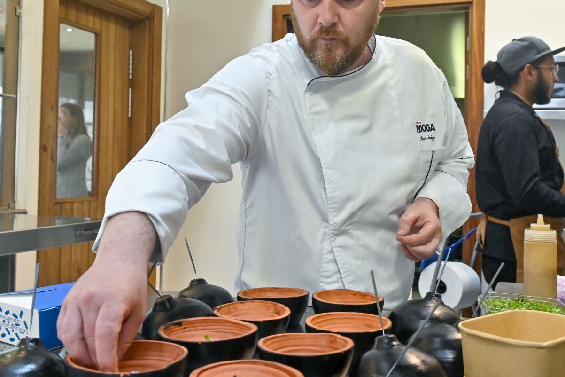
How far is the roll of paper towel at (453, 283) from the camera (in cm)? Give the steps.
Opposite edges: (418, 286), (480, 286)
Real size ≈ 19.0 cm
Size in pixels = 480 − 418 = 62 px
Focal length ≈ 630 px
Depth = focal length × real size ÷ size in pixels = 630 × 19.0 ÷ 62 = 193.1 cm
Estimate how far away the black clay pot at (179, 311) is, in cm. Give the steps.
Opposite edges: (140, 333), (209, 306)
Real size ≈ 11.2 cm
Size in pixels = √((209 − 140)² + (333 − 306)²) = 74 px
Depth = focal length × real size ÷ size in pixels = 630 × 11.2 ÷ 74 = 95.4 cm
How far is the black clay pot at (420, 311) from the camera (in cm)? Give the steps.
Opposite edges: (393, 333), (454, 310)
Real size ≈ 10.3 cm
Size in pixels = √((454 − 393)² + (333 − 310)²) = 65 px
Depth = focal length × real size ÷ size in pixels = 630 × 10.3 ÷ 65 = 99.8 cm
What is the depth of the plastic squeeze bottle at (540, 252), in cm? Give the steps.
Opposite edges: (541, 214), (539, 297)
Real size ≈ 17.1 cm
Size in pixels = √((541 − 539)² + (297 − 214)²) = 83 px
Depth = focal length × real size ÷ size in pixels = 630 × 17.1 ÷ 83 = 129.8 cm
